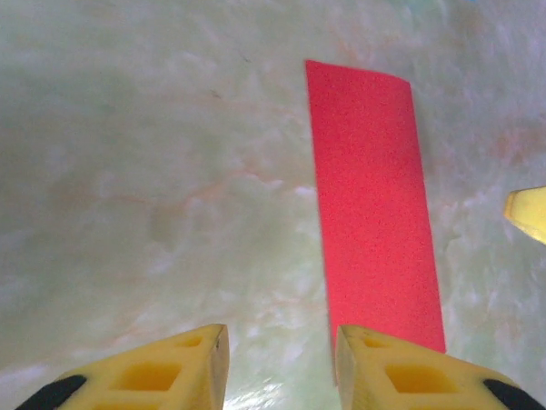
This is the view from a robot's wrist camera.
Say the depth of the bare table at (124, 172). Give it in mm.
about 155 millimetres
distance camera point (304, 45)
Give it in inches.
about 8.7 inches
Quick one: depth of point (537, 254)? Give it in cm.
about 37.0 centimetres
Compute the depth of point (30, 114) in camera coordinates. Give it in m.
about 0.139 metres
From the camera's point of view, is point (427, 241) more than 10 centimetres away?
yes
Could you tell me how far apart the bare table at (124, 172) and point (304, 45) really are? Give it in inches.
about 5.3 inches
